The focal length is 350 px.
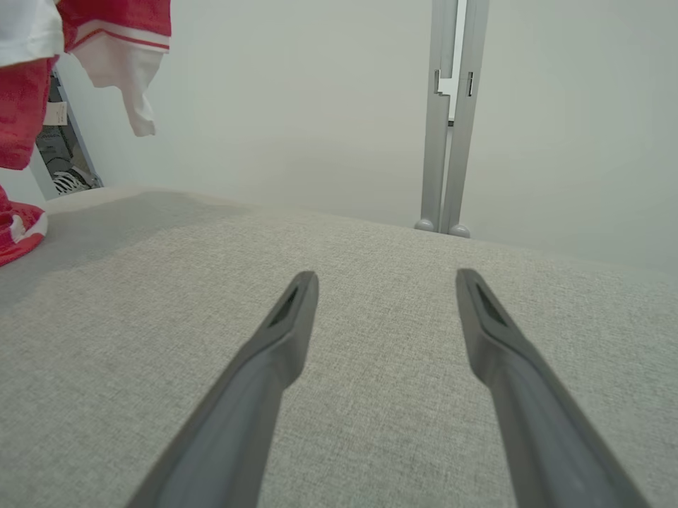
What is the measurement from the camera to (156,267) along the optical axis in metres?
0.318

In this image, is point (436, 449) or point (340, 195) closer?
point (436, 449)

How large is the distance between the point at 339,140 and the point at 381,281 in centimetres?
48.1

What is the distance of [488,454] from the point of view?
153mm

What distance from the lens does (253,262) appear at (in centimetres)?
31.4

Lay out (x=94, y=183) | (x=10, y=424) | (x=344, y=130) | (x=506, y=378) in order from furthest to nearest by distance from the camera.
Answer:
(x=94, y=183) → (x=344, y=130) → (x=10, y=424) → (x=506, y=378)

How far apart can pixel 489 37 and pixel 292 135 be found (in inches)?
15.87

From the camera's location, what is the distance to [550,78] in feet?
1.573

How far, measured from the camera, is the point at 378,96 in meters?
0.613

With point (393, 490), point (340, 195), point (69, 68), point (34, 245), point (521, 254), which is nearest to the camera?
point (393, 490)

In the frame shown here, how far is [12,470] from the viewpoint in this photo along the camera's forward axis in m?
0.172

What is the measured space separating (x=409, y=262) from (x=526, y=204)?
39.2 centimetres

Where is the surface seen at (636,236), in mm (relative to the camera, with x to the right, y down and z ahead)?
(486, -28, 518)

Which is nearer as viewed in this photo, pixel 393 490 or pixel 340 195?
pixel 393 490

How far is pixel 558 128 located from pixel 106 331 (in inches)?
23.94

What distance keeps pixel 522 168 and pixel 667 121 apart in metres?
0.200

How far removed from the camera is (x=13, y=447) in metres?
0.182

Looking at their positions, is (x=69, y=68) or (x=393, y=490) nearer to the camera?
(x=393, y=490)

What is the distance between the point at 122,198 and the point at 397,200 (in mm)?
455

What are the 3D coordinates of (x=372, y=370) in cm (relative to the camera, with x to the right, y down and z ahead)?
(2.0, 6.7, 20.0)

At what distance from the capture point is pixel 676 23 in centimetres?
38.5

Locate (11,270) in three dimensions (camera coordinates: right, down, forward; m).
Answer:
(-0.296, 0.015, 0.335)

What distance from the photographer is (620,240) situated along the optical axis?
0.534 m
